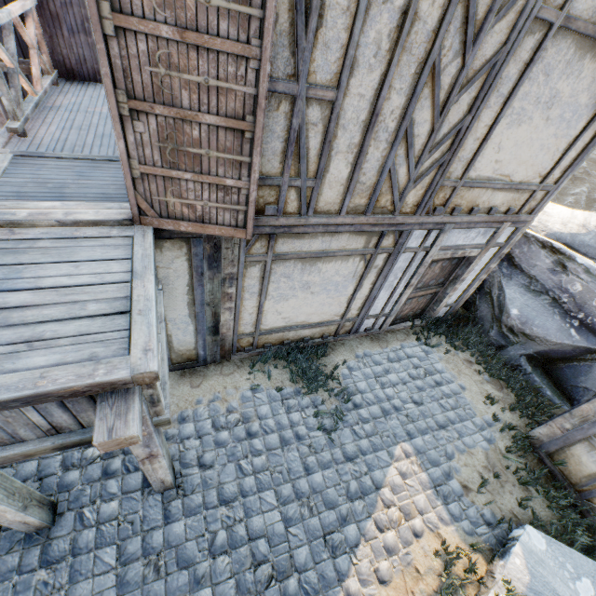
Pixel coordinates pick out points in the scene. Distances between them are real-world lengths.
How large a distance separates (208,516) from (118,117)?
466cm

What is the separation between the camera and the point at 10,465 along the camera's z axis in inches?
156

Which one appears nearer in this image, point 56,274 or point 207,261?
point 56,274

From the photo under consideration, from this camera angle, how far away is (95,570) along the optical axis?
3.45 metres

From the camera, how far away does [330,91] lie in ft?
9.41

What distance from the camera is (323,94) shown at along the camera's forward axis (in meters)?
2.87

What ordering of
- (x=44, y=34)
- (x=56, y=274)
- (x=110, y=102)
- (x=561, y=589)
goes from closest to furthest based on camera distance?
(x=110, y=102) → (x=56, y=274) → (x=561, y=589) → (x=44, y=34)

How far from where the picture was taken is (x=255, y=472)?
14.6ft

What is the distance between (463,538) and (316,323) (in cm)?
395

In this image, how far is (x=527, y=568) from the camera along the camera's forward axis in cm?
405

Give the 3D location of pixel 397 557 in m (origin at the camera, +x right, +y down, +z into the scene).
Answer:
(1.36, 3.56, 4.09)

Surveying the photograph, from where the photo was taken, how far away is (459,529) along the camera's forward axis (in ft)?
14.7

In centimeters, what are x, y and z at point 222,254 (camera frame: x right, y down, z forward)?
(-99, -56, 388)

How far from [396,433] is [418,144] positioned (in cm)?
461

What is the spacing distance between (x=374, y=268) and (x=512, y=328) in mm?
4121

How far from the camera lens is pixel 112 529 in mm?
3719

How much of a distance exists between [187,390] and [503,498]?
555 centimetres

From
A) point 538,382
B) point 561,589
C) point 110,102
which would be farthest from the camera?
point 538,382

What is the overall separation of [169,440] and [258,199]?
3778 millimetres

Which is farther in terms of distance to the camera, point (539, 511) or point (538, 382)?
point (538, 382)

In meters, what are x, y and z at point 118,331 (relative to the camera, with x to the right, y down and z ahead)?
(-1.35, 0.25, 2.24)

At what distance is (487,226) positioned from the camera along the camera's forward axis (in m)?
5.26
